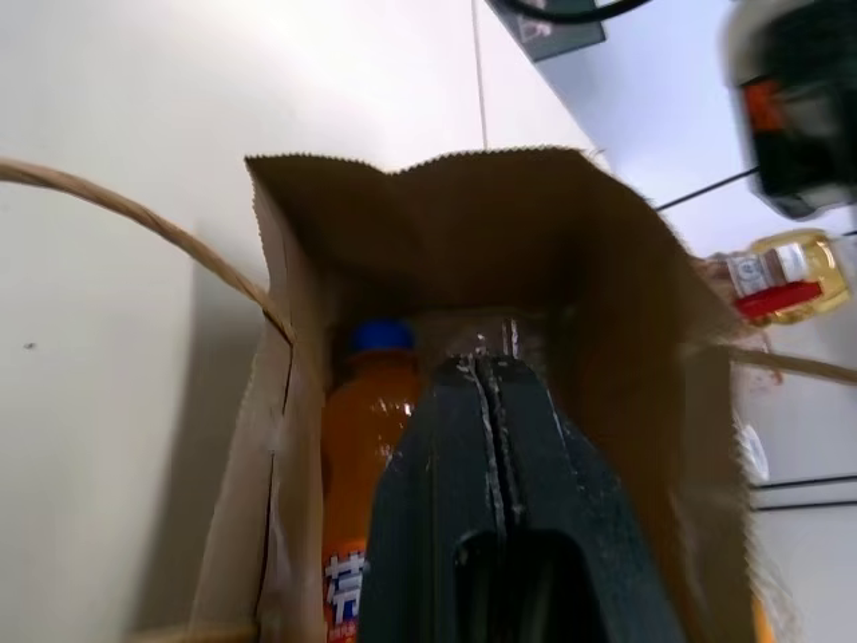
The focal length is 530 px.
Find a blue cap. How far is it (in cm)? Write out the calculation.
Location: (382, 335)
Edge pixels: (352, 336), (411, 334)
Span in pixels = √((411 − 352)² + (336 − 334)²) = 59 px
Actual span ≈ 2.1 cm
Depth = focal length × actual span / span in pixels = 530 × 2.1 / 59 = 18.9 cm
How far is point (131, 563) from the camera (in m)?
0.162
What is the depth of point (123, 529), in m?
0.162
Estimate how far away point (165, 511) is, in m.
0.173
